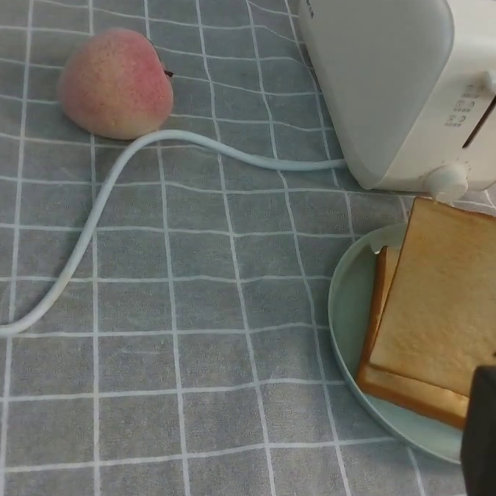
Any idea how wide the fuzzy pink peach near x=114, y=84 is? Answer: Somewhere near 74 mm.
